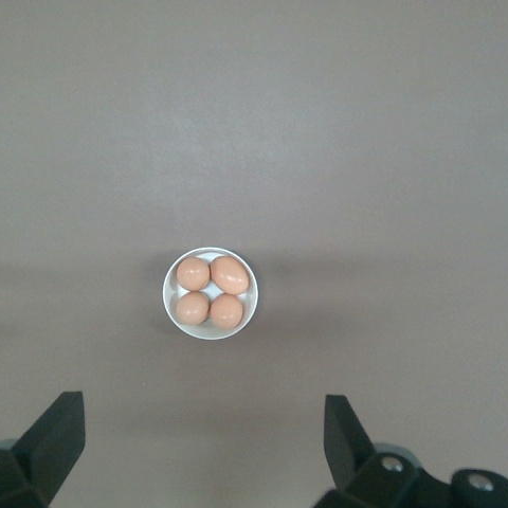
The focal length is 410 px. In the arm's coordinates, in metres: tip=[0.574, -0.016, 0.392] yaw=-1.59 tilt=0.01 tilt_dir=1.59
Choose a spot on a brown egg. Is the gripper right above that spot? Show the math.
Brown egg: at (229, 274)
Where the gripper would land: (227, 270)
Gap right in the picture ≈ 0.002 m
Gap up in the picture ≈ -0.006 m
Picture right, in the arm's axes = (cos(yaw), sin(yaw)) = (cos(-1.59), sin(-1.59)) = (-0.019, -1.000)
Picture up, in the arm's axes = (-sin(yaw), cos(yaw)) = (1.000, -0.019)
Move = gap right × picture right + gap up × picture up = 0.002 × (-0.019, -1.000) + (-0.006) × (1.000, -0.019) = (-0.006, -0.002) m
Goal = tip + move = (0.574, -0.016) + (-0.006, -0.002) = (0.568, -0.018) m
Distance to move = √((-0.006)² + (-0.002)²) = 0.006 m
Lined up (within 0.02 m)? 0.006 < 0.02, so yes
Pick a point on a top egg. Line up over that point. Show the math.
Top egg: at (194, 269)
Where the gripper would land: (227, 270)
Gap right in the picture ≈ -0.040 m
Gap up in the picture ≈ 0.002 m
Picture right, in the arm's axes = (cos(yaw), sin(yaw)) = (cos(-1.59), sin(-1.59)) = (-0.019, -1.000)
Picture up, in the arm's axes = (-sin(yaw), cos(yaw)) = (1.000, -0.019)
Move = gap right × picture right + gap up × picture up = -0.040 × (-0.019, -1.000) + 0.002 × (1.000, -0.019) = (0.003, 0.040) m
Goal = tip + move = (0.574, -0.016) + (0.003, 0.040) = (0.577, 0.024) m
Distance to move = √(0.003² + 0.040²) = 0.040 m
Lined up before moving (within 0.02 m)? 0.040 ≥ 0.02, so no
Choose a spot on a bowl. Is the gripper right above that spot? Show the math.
Bowl: at (205, 330)
Where the gripper would land: (227, 270)
Gap right in the picture ≈ -0.028 m
Gap up in the picture ≈ -0.079 m
Picture right, in the arm's axes = (cos(yaw), sin(yaw)) = (cos(-1.59), sin(-1.59)) = (-0.019, -1.000)
Picture up, in the arm's axes = (-sin(yaw), cos(yaw)) = (1.000, -0.019)
Move = gap right × picture right + gap up × picture up = -0.028 × (-0.019, -1.000) + (-0.079) × (1.000, -0.019) = (-0.078, 0.030) m
Goal = tip + move = (0.574, -0.016) + (-0.078, 0.030) = (0.496, 0.014) m
Distance to move = √((-0.078)² + 0.030²) = 0.084 m
Lined up (within 0.02 m)? 0.084 ≥ 0.02, so no
